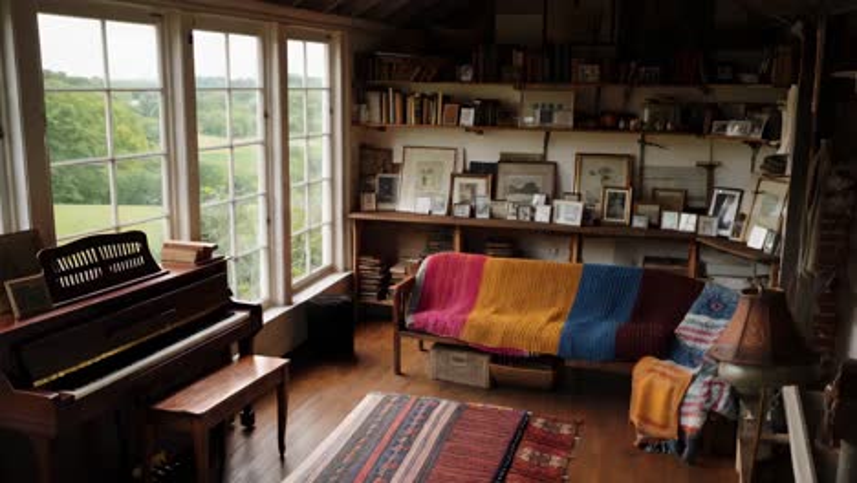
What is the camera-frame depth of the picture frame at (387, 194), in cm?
672.3
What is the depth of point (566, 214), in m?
6.188
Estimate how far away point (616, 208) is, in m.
6.188
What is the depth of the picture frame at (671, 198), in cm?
610.5
